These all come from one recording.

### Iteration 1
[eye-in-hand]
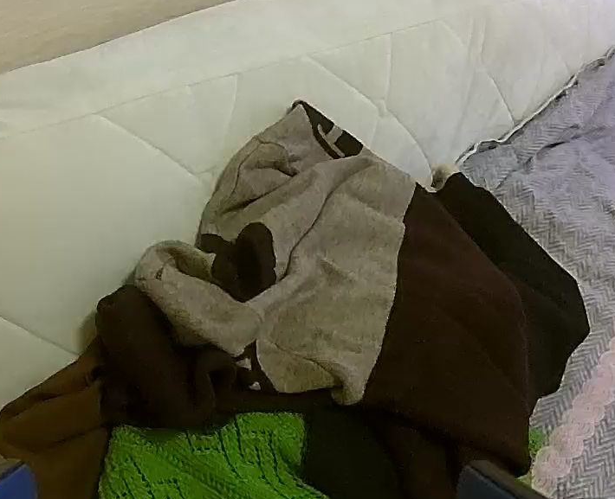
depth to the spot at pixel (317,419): 17.6 inches
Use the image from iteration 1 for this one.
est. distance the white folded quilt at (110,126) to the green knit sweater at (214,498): 10.6 inches

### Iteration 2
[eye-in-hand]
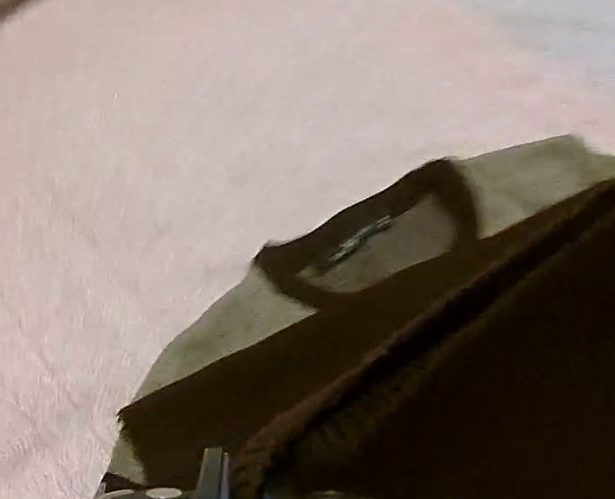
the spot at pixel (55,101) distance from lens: 18.6 inches
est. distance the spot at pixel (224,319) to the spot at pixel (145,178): 5.0 inches
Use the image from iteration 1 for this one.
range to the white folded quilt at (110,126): 17.3 inches
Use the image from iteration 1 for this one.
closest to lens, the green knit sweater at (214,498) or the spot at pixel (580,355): the green knit sweater at (214,498)
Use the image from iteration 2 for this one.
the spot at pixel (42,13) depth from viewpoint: 20.9 inches
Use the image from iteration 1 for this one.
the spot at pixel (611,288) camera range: 27.0 inches
